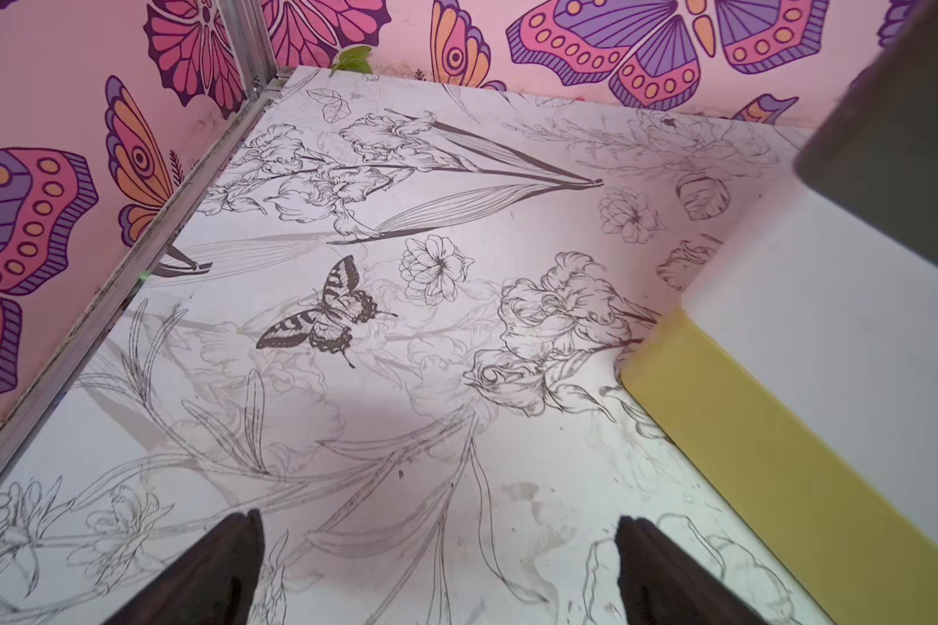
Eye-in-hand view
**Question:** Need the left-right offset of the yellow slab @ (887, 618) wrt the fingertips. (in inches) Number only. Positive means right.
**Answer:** +7.3

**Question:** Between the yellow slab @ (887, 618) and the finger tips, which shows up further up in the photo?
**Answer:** the finger tips

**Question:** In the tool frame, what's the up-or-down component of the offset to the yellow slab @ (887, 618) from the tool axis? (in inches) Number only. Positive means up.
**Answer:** -3.6

